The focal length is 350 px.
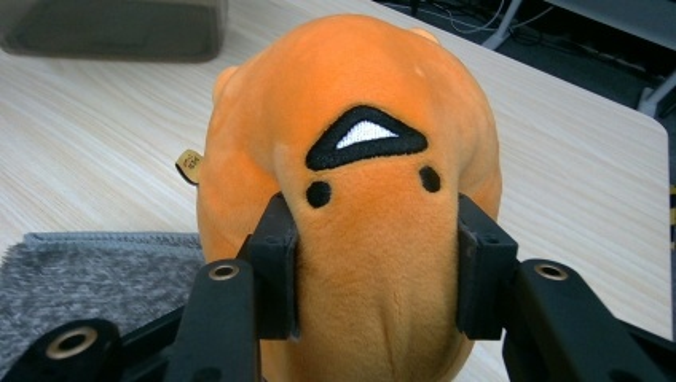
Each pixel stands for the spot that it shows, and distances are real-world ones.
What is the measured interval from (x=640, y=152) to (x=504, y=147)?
0.503ft

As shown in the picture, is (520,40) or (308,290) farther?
(520,40)

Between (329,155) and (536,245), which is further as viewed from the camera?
(536,245)

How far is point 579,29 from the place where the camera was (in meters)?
1.847

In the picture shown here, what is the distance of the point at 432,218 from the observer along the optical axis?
0.075m

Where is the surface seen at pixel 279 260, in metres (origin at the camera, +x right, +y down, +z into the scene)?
(-0.012, 0.014, 0.071)

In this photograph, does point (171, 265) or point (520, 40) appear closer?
point (171, 265)

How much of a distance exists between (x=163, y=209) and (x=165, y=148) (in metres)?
0.058

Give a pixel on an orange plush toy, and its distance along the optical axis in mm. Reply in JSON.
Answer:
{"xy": [359, 209], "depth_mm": 73}

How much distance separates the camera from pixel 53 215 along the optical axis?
0.221 meters

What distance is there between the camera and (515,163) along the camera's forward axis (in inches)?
12.28

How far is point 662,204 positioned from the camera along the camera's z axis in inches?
11.98

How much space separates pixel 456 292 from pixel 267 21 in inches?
16.41

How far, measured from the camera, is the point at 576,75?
1.696 meters

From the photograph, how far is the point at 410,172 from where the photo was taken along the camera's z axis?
7.4cm

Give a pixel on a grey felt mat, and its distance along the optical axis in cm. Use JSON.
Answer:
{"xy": [86, 287], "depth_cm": 18.3}

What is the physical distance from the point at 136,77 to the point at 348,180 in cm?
32.4

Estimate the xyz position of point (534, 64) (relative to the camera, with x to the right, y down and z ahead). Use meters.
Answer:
(0.980, -0.627, 1.708)

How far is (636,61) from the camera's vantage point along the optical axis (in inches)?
71.30
